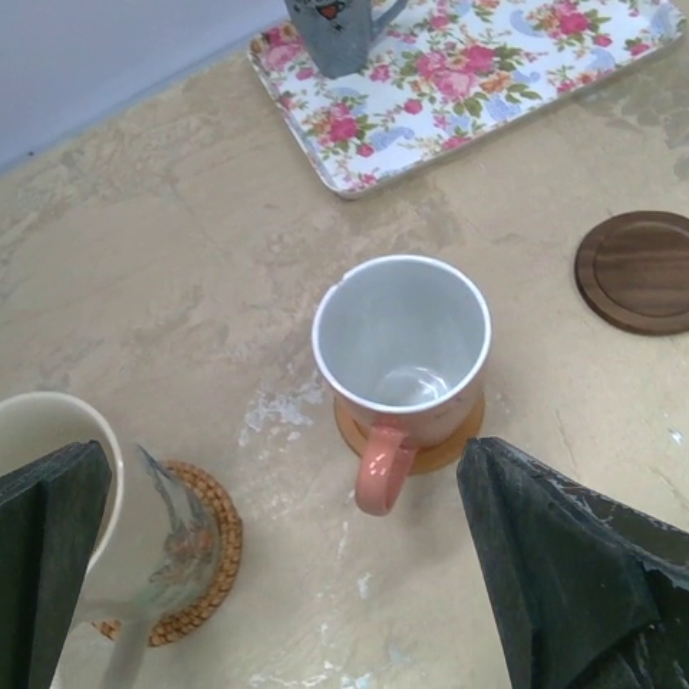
If the woven coaster at (x=175, y=625) were dragged vertically to the bottom of the photo, would the bottom-right quarter contain it?
Answer: no
If someone blew on the woven coaster at (x=175, y=625) from the side facing the middle of the photo, which way would it drift in the image, left or right?
Answer: left
